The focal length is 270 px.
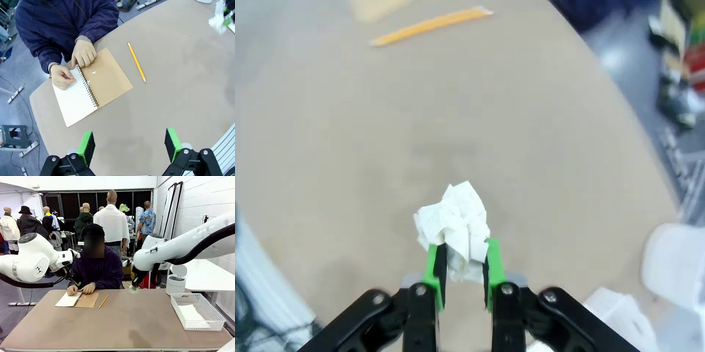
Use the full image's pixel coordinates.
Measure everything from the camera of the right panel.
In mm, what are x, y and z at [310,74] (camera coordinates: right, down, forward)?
(-232, -158, 318)

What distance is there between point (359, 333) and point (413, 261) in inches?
10.86

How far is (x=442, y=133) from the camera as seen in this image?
1.130ft

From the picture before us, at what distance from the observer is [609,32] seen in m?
1.31

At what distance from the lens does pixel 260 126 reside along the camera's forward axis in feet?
1.02

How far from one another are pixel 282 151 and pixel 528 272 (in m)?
0.40

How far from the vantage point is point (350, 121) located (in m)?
0.33

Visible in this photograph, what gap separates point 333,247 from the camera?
331mm

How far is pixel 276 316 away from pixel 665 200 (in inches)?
33.90

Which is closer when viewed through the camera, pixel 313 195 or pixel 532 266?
pixel 313 195

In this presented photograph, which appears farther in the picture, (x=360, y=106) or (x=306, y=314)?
(x=306, y=314)

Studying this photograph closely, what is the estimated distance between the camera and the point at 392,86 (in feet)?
1.09

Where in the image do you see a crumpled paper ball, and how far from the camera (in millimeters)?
[453,222], 147 millimeters

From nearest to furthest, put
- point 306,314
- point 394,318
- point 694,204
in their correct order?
point 394,318
point 306,314
point 694,204

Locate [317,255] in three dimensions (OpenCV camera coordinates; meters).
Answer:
(-0.218, 0.103, 0.328)

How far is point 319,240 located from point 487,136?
27.6 cm

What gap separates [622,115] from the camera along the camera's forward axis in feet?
1.24

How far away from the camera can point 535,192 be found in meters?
0.36
